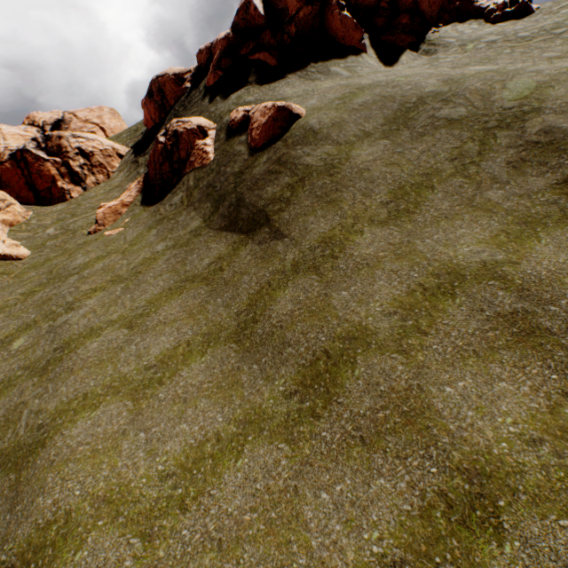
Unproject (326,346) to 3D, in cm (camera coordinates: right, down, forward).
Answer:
(101, 150, 680)

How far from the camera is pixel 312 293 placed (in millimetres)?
7988

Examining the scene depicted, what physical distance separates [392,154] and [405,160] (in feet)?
1.84

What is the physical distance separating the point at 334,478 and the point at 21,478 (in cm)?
731

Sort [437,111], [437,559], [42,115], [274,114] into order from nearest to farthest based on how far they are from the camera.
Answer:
1. [437,559]
2. [437,111]
3. [274,114]
4. [42,115]

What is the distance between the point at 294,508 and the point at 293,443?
104 cm

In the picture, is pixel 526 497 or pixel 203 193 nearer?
pixel 526 497

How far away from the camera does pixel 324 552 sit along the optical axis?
4.41 m

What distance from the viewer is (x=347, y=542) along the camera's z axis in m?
4.46

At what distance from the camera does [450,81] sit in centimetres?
1264

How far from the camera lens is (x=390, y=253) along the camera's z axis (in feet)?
26.9

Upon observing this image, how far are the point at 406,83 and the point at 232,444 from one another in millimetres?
16392

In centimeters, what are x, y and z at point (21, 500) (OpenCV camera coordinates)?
(-567, 469, 614)

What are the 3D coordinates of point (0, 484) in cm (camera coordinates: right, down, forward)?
(-690, 487, 691)

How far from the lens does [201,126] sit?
1723 cm

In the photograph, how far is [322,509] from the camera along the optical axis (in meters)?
4.82

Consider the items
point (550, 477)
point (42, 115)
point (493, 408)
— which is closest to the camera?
point (550, 477)

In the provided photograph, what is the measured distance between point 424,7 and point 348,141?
69.1 feet

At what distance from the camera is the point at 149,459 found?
6203 mm

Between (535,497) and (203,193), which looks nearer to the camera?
(535,497)

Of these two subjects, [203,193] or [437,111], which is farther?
[203,193]

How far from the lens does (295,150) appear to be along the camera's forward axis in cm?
1228

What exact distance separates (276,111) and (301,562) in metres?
15.1
